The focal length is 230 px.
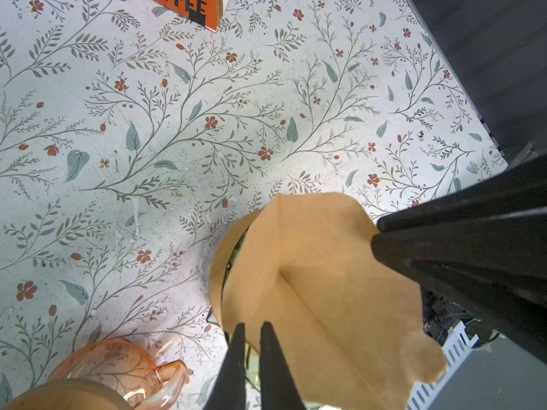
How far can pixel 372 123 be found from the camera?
0.359 metres

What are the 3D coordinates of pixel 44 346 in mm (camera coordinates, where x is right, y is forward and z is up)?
(-214, 195, -124)

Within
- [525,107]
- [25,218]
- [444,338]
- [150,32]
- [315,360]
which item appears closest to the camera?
[315,360]

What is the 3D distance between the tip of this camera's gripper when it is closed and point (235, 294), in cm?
1.9

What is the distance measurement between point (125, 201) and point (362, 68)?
37.6cm

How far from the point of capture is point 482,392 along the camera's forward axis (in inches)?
14.07

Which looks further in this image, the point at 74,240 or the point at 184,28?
the point at 184,28

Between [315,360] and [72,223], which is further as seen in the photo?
[72,223]

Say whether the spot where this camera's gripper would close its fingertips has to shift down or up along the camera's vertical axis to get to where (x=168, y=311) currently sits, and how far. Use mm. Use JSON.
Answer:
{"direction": "down", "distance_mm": 54}

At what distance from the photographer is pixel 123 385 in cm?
20.9

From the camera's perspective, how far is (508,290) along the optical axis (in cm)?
9.7

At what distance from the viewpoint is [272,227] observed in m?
0.121

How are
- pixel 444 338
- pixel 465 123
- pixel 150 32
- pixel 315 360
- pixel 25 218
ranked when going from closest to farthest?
pixel 315 360 → pixel 25 218 → pixel 150 32 → pixel 444 338 → pixel 465 123

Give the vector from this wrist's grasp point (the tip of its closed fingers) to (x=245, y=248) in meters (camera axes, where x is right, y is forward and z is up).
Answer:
(-0.004, 0.011, 0.032)

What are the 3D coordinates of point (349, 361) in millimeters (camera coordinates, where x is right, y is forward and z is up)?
(38, 121, -74)

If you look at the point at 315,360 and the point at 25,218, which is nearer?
the point at 315,360

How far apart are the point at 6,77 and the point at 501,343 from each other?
2.336 feet

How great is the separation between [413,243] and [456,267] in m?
0.023

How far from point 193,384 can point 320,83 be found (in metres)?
0.384

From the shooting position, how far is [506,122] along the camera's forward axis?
19.06 inches

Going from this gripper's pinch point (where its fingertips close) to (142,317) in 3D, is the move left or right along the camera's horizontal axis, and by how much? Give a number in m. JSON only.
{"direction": "left", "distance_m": 0.126}

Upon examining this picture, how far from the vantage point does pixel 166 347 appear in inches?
9.05

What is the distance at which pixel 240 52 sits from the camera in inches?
11.88

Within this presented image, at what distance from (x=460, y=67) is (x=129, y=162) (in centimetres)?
61.2

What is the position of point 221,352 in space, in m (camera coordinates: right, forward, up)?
(-0.058, 0.248, -0.151)

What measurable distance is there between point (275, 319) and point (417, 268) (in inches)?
2.85

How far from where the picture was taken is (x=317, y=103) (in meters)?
0.331
